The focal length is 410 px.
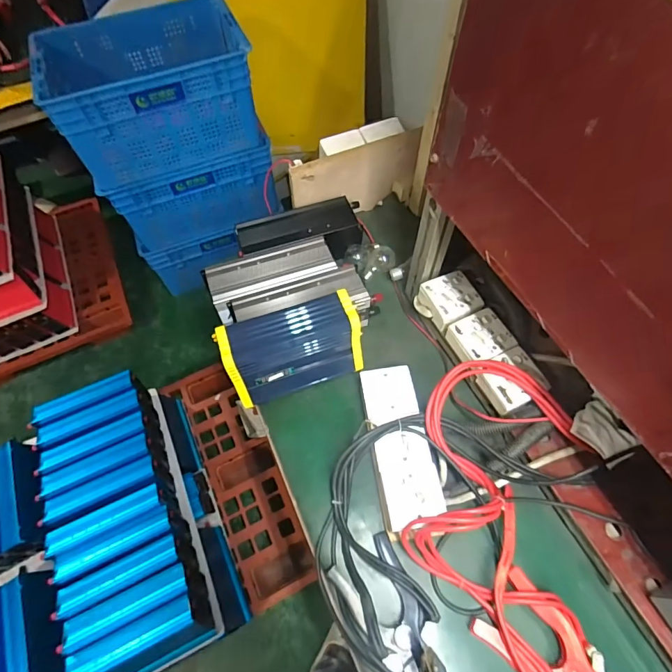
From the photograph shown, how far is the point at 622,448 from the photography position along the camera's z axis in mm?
584

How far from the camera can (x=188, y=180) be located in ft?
4.603

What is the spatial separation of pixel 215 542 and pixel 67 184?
2.242 meters

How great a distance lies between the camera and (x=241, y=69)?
1173 millimetres

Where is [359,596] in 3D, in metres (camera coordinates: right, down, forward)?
(0.034, 0.374, 0.586)

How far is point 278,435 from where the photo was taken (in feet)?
2.401

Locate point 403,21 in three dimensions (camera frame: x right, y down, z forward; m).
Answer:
(0.257, -1.193, 1.561)

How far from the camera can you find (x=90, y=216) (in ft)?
6.486

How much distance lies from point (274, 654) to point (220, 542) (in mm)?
374

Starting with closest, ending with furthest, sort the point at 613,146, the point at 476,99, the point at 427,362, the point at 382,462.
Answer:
the point at 613,146 < the point at 476,99 < the point at 382,462 < the point at 427,362

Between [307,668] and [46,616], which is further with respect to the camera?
[307,668]

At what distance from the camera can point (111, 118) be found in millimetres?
1155

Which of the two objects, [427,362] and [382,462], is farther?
[427,362]

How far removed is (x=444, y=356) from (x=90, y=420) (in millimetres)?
973

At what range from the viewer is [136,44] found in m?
1.359

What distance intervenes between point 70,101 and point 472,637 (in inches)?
57.84

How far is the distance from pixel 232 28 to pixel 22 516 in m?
1.426

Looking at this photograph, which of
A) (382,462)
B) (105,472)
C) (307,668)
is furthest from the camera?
(307,668)

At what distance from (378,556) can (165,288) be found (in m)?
1.474

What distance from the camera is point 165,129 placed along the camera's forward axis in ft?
4.049

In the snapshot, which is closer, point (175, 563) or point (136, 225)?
point (175, 563)

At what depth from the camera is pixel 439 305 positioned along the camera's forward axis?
2.403 ft

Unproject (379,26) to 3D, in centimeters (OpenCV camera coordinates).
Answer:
(17.2, -122.3, 162.8)
